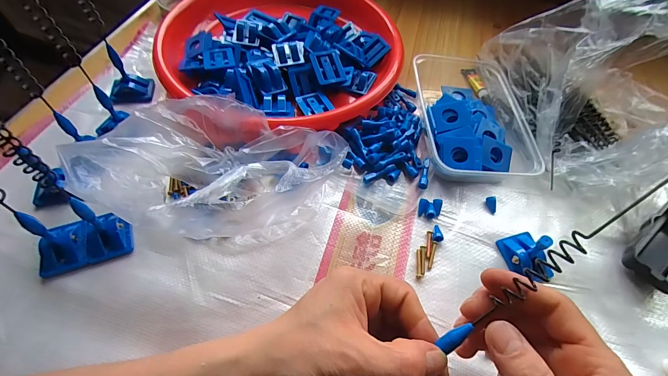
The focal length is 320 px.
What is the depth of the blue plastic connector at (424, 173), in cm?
33.5
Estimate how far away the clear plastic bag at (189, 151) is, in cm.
28.4
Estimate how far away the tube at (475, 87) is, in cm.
41.6
